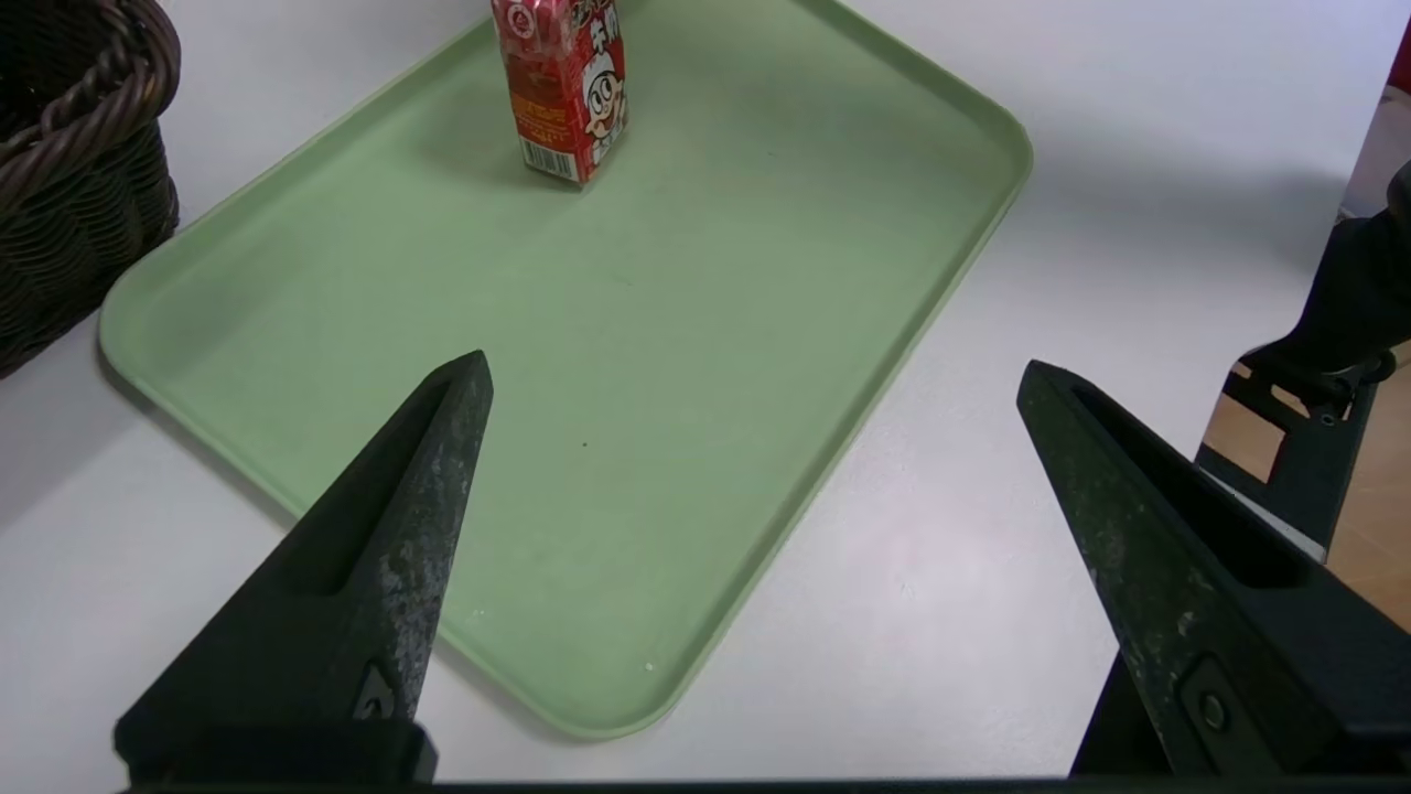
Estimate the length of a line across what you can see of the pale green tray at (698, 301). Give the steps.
Actual size ≈ 27.3 cm
Edge pixels: (342, 121), (836, 457)
Size in the image = √((836 - 342)² + (457 - 121)²) = 597 px
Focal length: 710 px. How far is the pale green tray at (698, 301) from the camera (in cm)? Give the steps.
Depth = focal length × actual size / size in the image = 710 × 27.3 / 597 = 32.5 cm
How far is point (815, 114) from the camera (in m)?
0.383
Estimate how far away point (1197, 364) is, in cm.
35.6
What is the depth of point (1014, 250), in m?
0.368
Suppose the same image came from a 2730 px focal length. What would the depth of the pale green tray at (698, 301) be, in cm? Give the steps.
Depth = focal length × actual size / size in the image = 2730 × 27.3 / 597 = 124.8 cm
